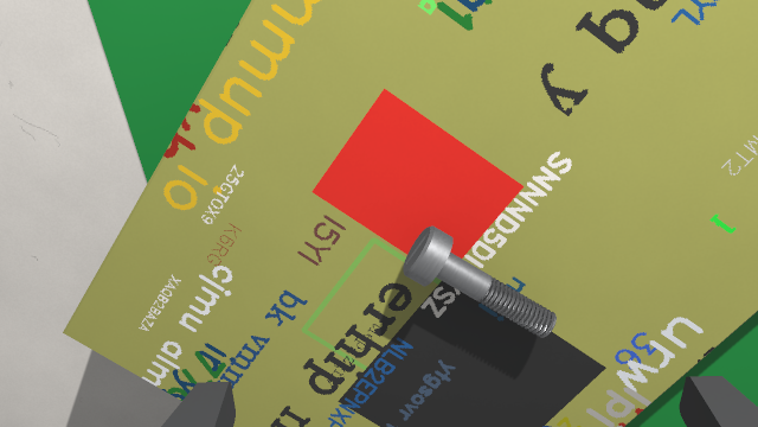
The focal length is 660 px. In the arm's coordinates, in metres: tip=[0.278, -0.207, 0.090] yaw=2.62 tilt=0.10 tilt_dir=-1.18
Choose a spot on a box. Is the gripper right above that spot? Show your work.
Box: at (477, 148)
Where the gripper would land: (450, 207)
Error right in the picture ~ 0.007 m
Error up in the picture ~ 0.017 m
Picture right, in the arm's axes = (cos(yaw), sin(yaw)) = (cos(2.62), sin(2.62)) = (-0.867, 0.498)
Picture up, in the arm's axes = (-sin(yaw), cos(yaw)) = (-0.498, -0.867)
Move = error right * picture right + error up * picture up = 0.007 * (-0.867, 0.498) + 0.017 * (-0.498, -0.867) = (-0.015, -0.011) m
Goal = tip + move = (0.278, -0.207) + (-0.015, -0.011) = (0.263, -0.218) m
Length of the move = sqrt((-0.015)**2 + (-0.011)**2) = 0.019 m
Lined up (within 0.02 m)? 0.019 < 0.02, so yes
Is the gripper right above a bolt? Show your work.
Bolt: at (473, 281)
Where the gripper would land: (450, 207)
Error right in the picture ~ 0.006 m
Error up in the picture ~ -0.016 m
Picture right, in the arm's axes = (cos(yaw), sin(yaw)) = (cos(2.62), sin(2.62)) = (-0.867, 0.498)
Picture up, in the arm's axes = (-sin(yaw), cos(yaw)) = (-0.498, -0.867)
Move = error right * picture right + error up * picture up = 0.006 * (-0.867, 0.498) + (-0.016) * (-0.498, -0.867) = (0.003, 0.017) m
Goal = tip + move = (0.278, -0.207) + (0.003, 0.017) = (0.281, -0.190) m
Length of the move = sqrt(0.003**2 + 0.017**2) = 0.017 m
Lined up (within 0.02 m)? 0.017 < 0.02, so yes
